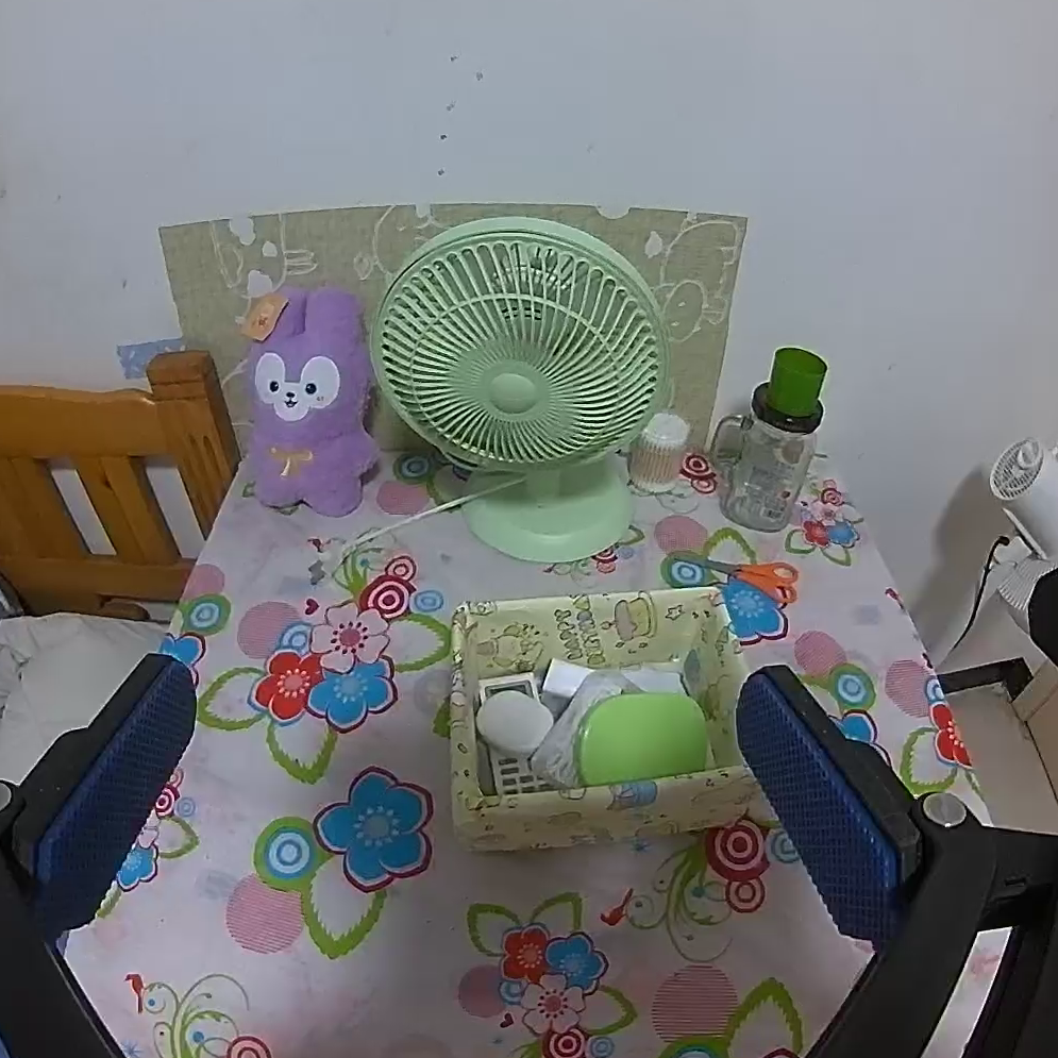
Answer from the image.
**Question:** Sorting items by how far they are from the camera, closest first, does the green desk fan near (516, 337) come after the purple plush rabbit near (308, 370)?
**Answer:** No.

**Question:** To make 'the green desk fan near (516, 337) is ___ the camera than the purple plush rabbit near (308, 370)' false, which would you put in the blank, closer to or farther from?
**Answer:** Farther from.

**Question:** If the image's left-right axis were kept as is, which side of the green desk fan near (516, 337) would the purple plush rabbit near (308, 370) be on: right or left?
**Answer:** Left.

**Question:** Of the green desk fan near (516, 337) and the purple plush rabbit near (308, 370), how many sit further right in the photo than the purple plush rabbit near (308, 370): none or one?
**Answer:** One.

